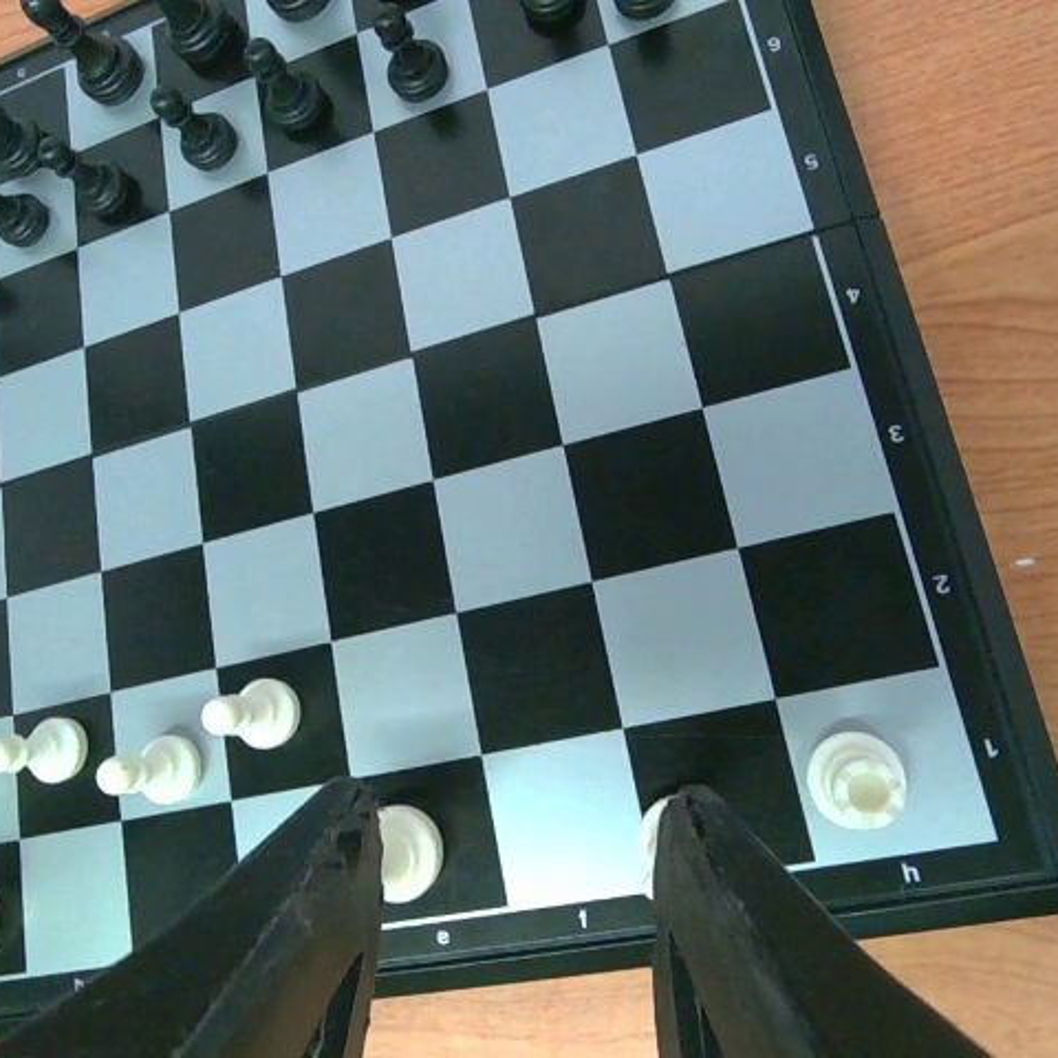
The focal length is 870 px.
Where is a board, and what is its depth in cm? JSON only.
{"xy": [472, 508], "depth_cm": 19.8}
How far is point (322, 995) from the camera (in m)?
0.075
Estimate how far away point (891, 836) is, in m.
0.163
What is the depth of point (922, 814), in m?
0.162
